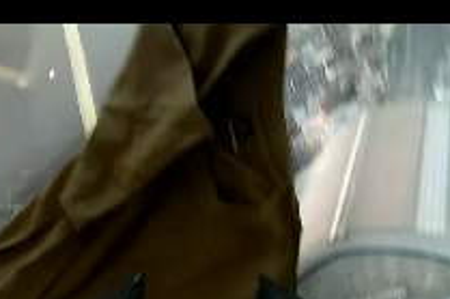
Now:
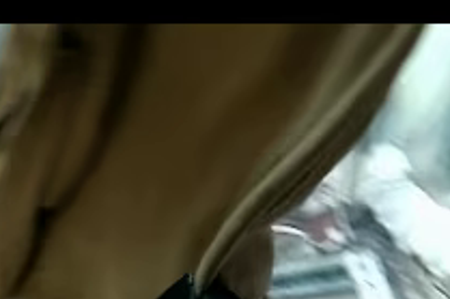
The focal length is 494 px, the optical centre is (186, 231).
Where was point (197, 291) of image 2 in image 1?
on the gripper
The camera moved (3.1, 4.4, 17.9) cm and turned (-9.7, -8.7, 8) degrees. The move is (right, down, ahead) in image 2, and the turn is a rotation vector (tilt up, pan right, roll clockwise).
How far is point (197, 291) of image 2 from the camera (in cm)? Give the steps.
Match in image 1: it moves with the camera, so can't triangulate
Depth by eye ≈ 14.8 cm
